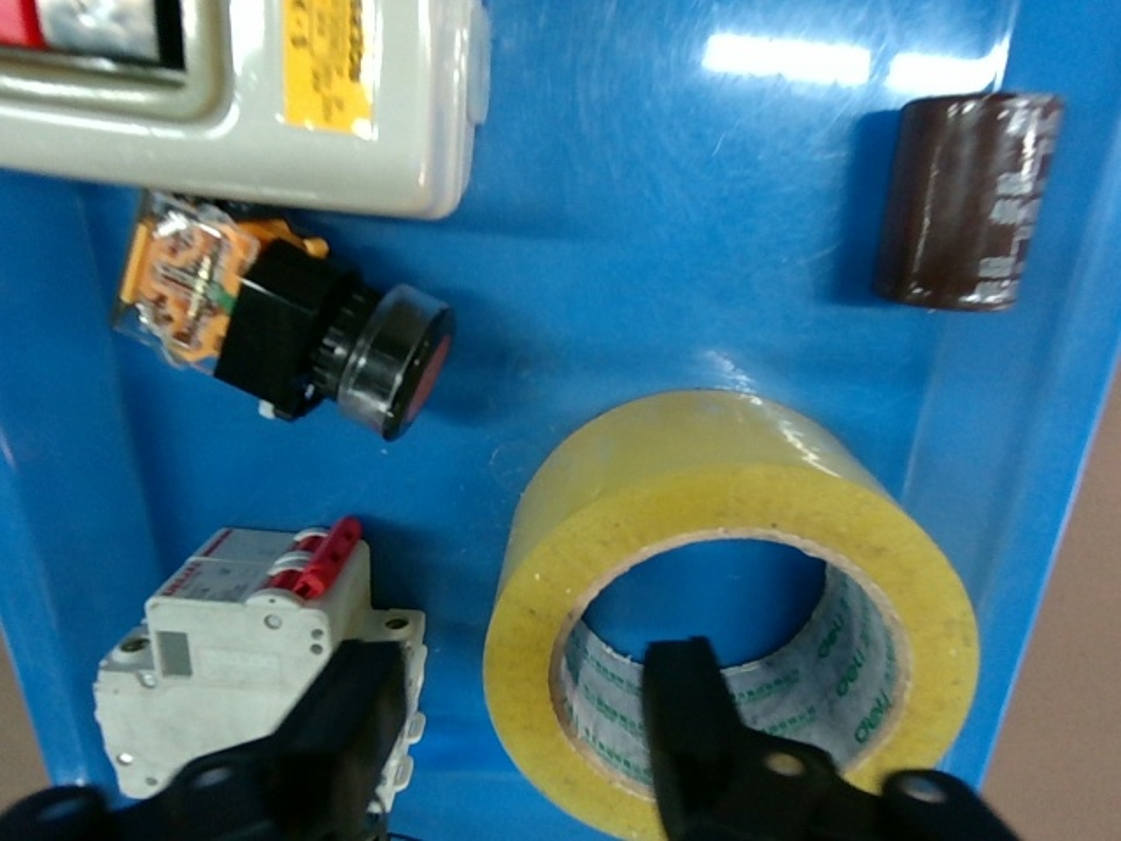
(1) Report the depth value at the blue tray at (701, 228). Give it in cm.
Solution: 16.5cm
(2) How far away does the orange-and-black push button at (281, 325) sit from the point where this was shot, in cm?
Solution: 14.6cm
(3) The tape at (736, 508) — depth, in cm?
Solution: 13.9cm
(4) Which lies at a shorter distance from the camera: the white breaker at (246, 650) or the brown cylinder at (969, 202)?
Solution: The brown cylinder
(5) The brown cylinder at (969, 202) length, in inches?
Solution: 1.7in
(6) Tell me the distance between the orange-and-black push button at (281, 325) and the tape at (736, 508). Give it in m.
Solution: 0.104m
